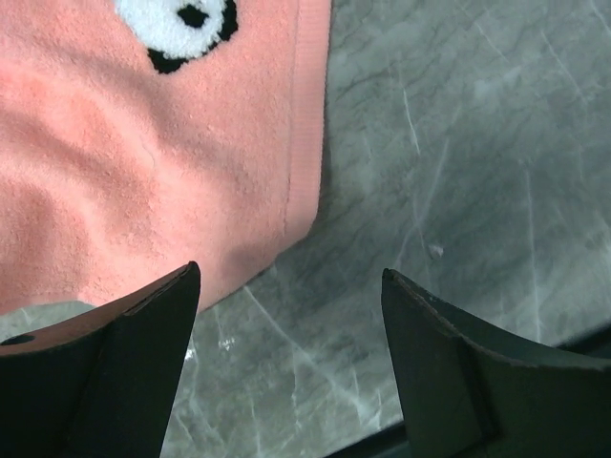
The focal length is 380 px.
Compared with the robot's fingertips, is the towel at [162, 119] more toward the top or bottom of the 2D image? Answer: top
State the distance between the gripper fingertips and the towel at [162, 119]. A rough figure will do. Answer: 4 in
